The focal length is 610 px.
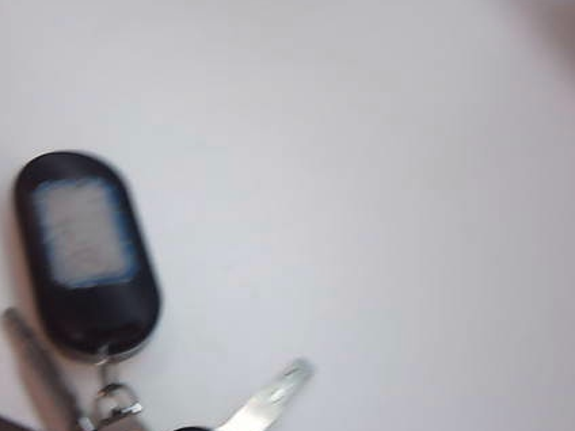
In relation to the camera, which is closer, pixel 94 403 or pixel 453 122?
pixel 94 403

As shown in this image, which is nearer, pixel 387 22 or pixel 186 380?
pixel 186 380

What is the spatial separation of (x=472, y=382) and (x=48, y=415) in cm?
13.9

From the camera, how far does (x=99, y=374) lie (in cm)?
16.9

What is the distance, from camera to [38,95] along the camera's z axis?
21.7cm

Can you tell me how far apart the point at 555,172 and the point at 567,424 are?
0.127 metres

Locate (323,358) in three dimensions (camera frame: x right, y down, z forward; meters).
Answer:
(0.012, 0.046, 0.198)

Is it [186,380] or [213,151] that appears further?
[213,151]

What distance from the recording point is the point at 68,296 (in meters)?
0.167

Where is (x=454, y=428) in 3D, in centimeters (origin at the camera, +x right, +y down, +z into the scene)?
(5.5, 7.0, 20.2)

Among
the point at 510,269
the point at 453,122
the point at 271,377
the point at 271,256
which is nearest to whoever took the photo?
the point at 271,377

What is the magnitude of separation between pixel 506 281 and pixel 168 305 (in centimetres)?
13.7

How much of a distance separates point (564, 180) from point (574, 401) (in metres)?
0.114

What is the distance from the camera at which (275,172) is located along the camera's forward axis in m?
0.237

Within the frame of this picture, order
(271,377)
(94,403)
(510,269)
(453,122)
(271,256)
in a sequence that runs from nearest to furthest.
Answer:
(94,403) < (271,377) < (271,256) < (510,269) < (453,122)

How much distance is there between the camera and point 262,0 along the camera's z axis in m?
0.295

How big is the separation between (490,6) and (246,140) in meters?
0.204

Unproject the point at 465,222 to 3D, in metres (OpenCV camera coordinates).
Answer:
(0.073, 0.003, 0.259)

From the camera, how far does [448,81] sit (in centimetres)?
31.1

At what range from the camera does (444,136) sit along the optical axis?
0.286 meters

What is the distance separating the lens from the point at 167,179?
21.6 cm

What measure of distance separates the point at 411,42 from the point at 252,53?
92mm

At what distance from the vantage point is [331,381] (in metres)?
0.195
